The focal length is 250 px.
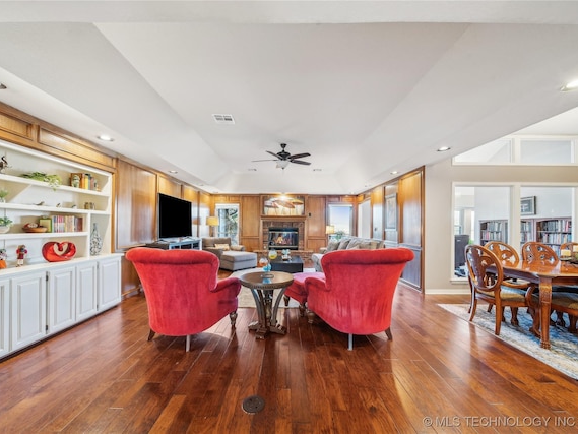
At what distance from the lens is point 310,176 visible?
825 cm

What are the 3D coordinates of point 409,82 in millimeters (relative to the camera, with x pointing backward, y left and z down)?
(-2665, -1289, -1436)

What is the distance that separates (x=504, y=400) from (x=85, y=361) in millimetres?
3615

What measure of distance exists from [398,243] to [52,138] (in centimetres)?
647

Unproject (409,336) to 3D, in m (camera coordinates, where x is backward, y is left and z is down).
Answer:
(-2.98, -1.44, 1.44)

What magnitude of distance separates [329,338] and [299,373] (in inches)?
31.3

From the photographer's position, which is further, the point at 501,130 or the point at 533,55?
the point at 501,130

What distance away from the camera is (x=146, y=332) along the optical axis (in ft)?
9.73

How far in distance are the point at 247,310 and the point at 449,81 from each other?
3818 millimetres

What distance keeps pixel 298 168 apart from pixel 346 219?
327 cm

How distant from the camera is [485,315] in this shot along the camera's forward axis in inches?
146

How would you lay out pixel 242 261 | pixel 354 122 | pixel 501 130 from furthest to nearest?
pixel 242 261 → pixel 354 122 → pixel 501 130

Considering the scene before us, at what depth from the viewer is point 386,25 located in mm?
1903

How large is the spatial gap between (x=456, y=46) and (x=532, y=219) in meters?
6.26

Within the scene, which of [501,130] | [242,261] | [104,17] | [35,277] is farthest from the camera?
[242,261]

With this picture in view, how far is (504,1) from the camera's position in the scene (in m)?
1.23

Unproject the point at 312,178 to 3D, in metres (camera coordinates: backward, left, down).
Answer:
(-8.34, -0.77, -1.31)

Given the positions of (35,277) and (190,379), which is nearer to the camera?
(190,379)

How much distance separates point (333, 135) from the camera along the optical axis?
452cm

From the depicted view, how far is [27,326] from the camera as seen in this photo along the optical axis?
2447 mm

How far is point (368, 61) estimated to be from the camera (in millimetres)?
2335

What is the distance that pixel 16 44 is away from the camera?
1754 mm

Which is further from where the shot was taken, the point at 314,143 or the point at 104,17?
the point at 314,143
